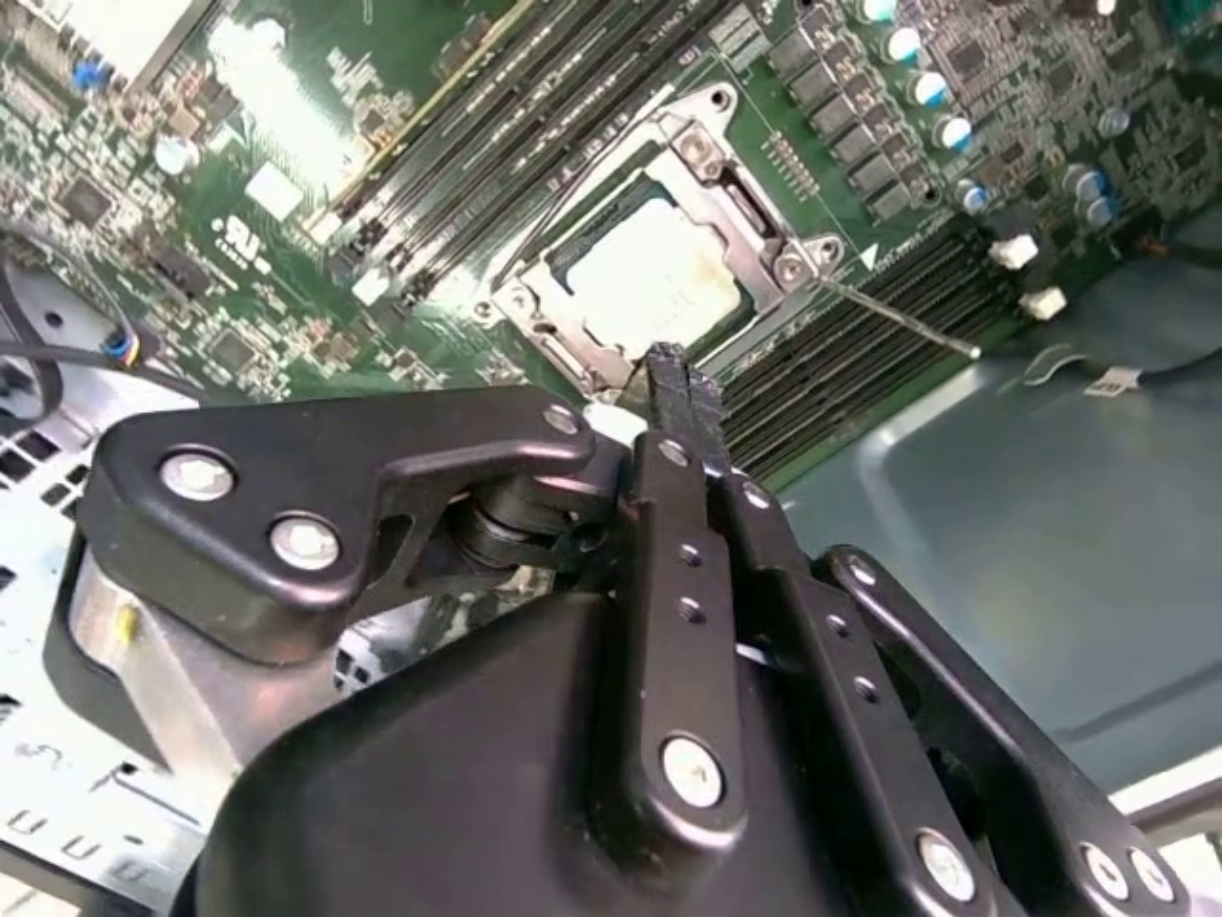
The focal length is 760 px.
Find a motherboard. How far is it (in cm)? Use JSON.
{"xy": [350, 195], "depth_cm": 22.2}
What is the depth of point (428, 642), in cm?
32.8
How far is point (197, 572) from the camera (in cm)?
6.5
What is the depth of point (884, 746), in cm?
7.5
